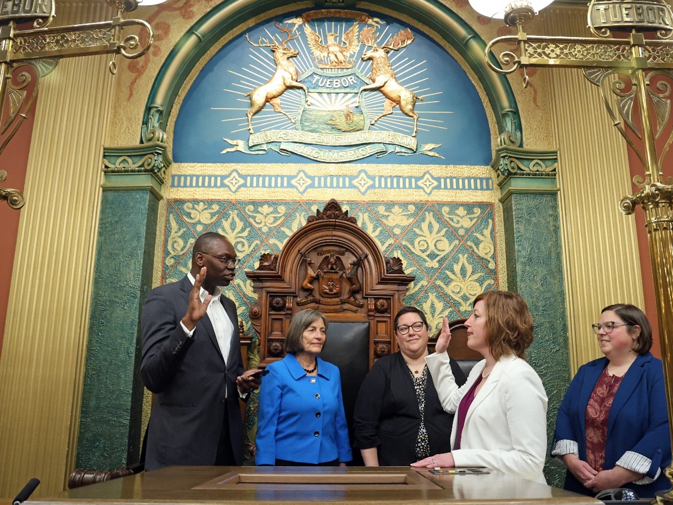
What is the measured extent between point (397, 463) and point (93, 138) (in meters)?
3.40

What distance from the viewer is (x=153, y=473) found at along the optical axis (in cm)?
209

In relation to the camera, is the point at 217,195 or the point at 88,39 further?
the point at 217,195

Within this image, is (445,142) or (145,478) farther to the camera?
(445,142)

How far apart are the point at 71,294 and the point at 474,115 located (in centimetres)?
351

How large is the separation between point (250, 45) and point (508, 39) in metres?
3.12

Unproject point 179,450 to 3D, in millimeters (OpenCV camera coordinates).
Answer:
(-749, 941, 2992)

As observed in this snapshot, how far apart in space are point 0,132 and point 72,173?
1951mm

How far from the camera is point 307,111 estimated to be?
5247mm

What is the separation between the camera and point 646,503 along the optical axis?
1787 mm

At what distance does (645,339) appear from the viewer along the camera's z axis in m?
3.04

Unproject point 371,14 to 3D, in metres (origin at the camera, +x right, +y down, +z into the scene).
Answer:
(0.31, -2.11, 5.54)

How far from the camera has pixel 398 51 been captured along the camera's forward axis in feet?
17.9

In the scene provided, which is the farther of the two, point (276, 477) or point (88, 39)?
point (88, 39)

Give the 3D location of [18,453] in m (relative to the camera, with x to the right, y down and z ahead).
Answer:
(-2.18, 1.38, 4.32)

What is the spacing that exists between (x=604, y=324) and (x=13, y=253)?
4.16 meters

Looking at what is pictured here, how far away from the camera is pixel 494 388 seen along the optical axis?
8.14 ft

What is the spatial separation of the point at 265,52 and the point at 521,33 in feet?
10.0

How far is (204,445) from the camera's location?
3041mm

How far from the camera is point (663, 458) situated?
272 centimetres

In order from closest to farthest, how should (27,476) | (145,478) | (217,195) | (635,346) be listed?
(145,478)
(635,346)
(27,476)
(217,195)

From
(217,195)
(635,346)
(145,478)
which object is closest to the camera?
(145,478)

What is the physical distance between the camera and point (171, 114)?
17.2 feet
